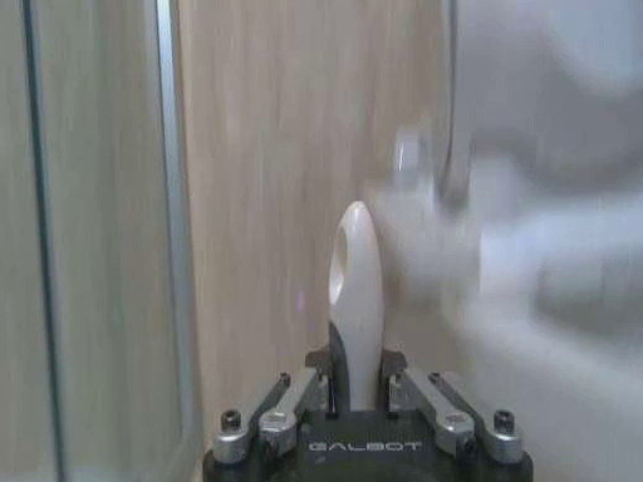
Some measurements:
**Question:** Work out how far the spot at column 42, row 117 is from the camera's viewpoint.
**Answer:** 0.389 meters

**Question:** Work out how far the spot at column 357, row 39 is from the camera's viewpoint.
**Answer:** 0.787 meters

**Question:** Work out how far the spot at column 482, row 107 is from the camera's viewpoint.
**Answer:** 0.431 meters

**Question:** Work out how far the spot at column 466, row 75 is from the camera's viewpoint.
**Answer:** 0.430 meters

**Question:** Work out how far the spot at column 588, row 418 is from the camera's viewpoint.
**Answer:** 0.288 meters

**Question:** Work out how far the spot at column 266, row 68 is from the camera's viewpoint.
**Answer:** 0.774 meters

